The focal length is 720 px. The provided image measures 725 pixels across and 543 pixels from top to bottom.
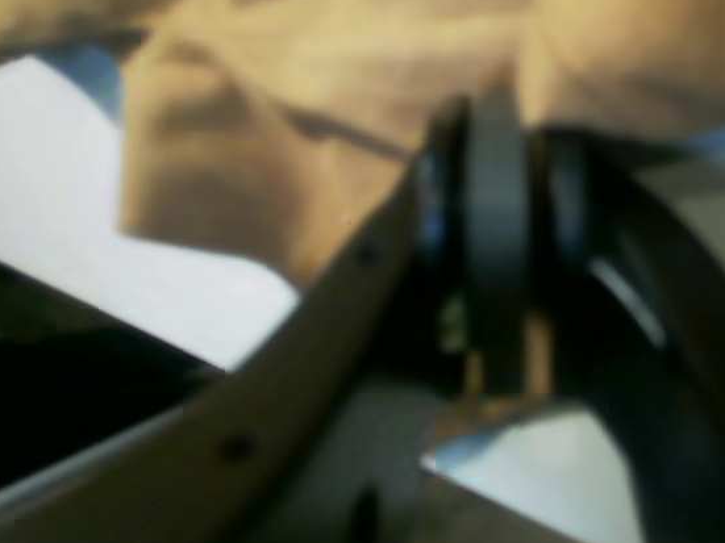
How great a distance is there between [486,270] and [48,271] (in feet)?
0.831

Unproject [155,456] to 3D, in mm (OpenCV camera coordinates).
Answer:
(-16, 15, 65)

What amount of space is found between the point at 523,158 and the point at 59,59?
0.212 meters

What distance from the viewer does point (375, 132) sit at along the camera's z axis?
13.7 cm

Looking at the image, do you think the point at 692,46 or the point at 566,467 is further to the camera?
the point at 566,467

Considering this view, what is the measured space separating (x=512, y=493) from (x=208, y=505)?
0.388ft

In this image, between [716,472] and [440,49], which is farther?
[440,49]

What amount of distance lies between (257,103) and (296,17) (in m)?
0.020

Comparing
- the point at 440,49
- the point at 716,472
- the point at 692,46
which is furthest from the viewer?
the point at 440,49

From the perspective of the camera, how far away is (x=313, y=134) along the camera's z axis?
0.152 m

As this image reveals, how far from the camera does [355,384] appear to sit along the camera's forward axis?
2.75 inches

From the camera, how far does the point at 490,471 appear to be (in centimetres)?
16.6

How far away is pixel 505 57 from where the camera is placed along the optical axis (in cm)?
11.4

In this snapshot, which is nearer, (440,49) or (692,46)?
(692,46)

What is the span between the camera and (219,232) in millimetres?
169

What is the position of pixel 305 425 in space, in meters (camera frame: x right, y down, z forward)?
(-0.004, 0.013, 0.065)

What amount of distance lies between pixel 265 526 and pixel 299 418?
10mm

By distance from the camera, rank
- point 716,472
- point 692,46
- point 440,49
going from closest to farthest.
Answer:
1. point 716,472
2. point 692,46
3. point 440,49

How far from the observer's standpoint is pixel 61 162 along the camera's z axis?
27.9 centimetres

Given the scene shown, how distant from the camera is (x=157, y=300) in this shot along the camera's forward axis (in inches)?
10.10

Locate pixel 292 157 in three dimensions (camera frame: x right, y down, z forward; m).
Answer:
(-0.014, -0.025, 0.159)

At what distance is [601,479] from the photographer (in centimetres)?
14.4

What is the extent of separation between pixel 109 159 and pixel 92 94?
22 millimetres
